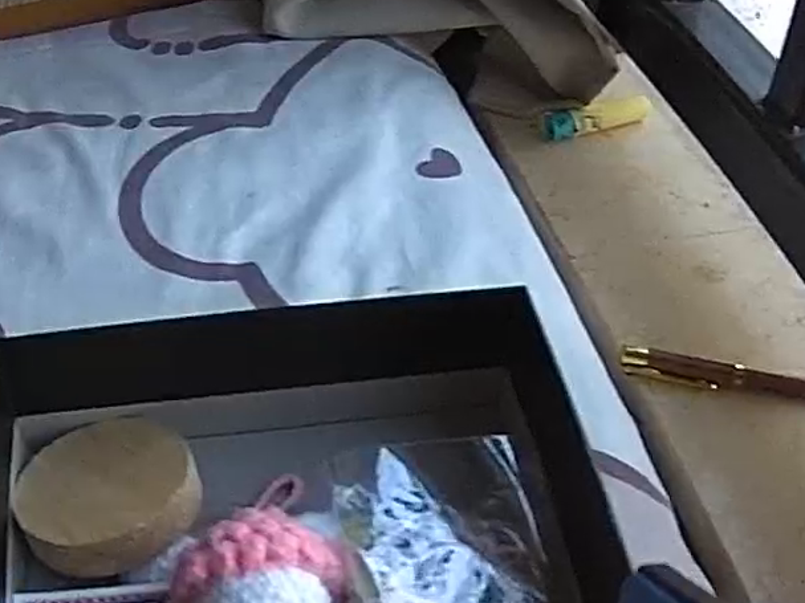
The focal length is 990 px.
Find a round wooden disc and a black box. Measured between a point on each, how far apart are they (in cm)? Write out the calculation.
Round wooden disc: pixel (106, 496), depth ≈ 33.3 cm
Black box: pixel (276, 388), depth ≈ 37.4 cm
Offset across the image ≈ 6.7 cm
Depth offset = 37.4 − 33.3 = 4.1 cm
Straight-line distance = √(offset across the image² + depth offset²) = √(6.7² + 4.1²) = 7.9 cm
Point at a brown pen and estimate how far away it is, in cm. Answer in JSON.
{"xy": [688, 370], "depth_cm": 47.2}
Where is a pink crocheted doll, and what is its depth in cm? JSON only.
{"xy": [255, 591], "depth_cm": 28.8}
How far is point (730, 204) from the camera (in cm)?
55.7
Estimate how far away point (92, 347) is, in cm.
34.3
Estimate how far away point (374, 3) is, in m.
0.578
